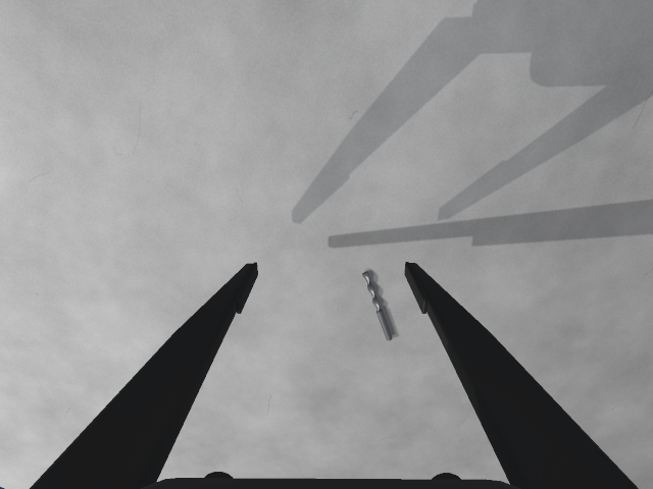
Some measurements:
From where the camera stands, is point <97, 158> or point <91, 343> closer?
point <97, 158>
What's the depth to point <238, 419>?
9.6 in
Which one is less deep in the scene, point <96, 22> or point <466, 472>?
point <96, 22>
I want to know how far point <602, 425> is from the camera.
9.8 in
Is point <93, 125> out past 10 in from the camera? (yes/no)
no
